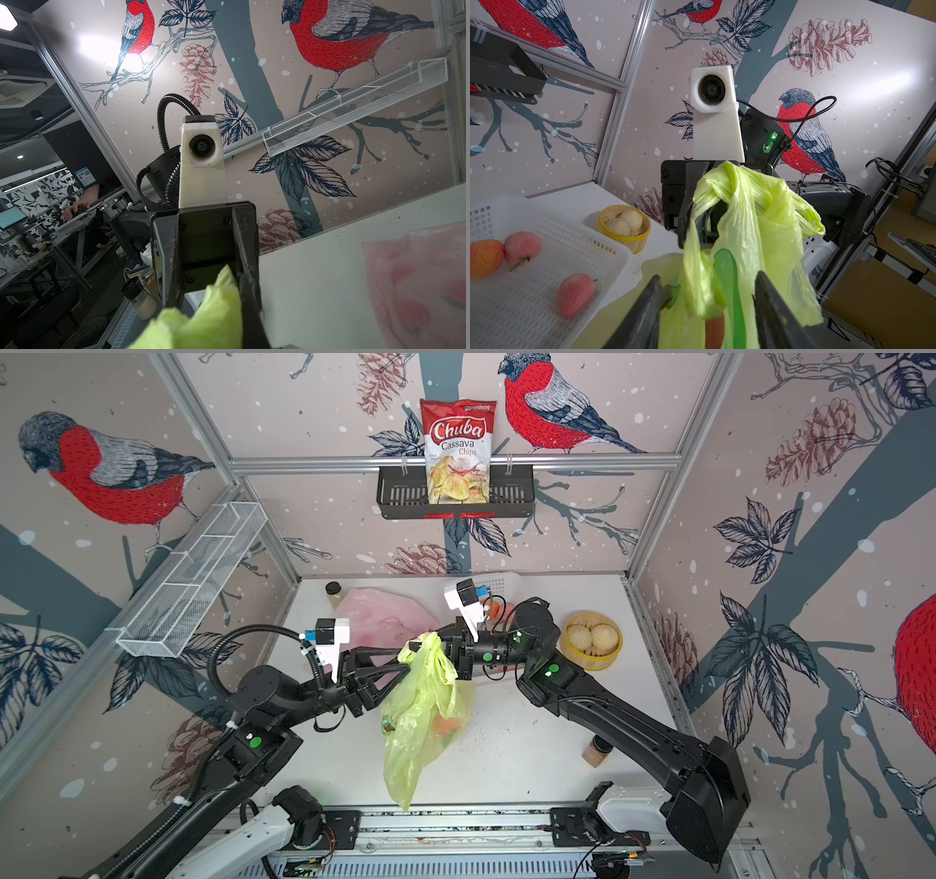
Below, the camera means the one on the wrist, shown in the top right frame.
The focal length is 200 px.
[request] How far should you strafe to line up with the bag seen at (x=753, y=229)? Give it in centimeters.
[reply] 2.7 right
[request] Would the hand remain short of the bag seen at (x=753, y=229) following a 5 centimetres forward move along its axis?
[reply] no
